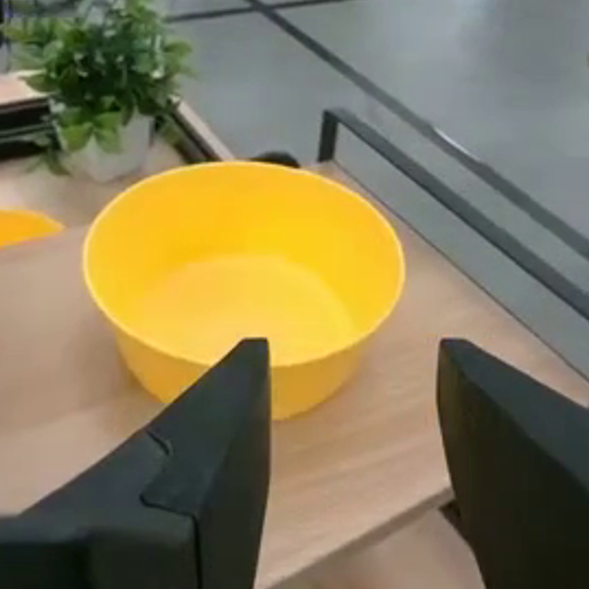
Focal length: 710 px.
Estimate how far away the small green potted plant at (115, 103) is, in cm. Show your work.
Real size ≈ 13.4 cm
Edges: (58, 18), (147, 150)
Apparent size = √((147 − 58)² + (150 − 18)²) = 159 px
Distance from the camera = focal length × real size / apparent size = 710 × 13.4 / 159 = 59.8 cm
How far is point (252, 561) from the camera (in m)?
0.085
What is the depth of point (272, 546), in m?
0.230
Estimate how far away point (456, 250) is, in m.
0.345
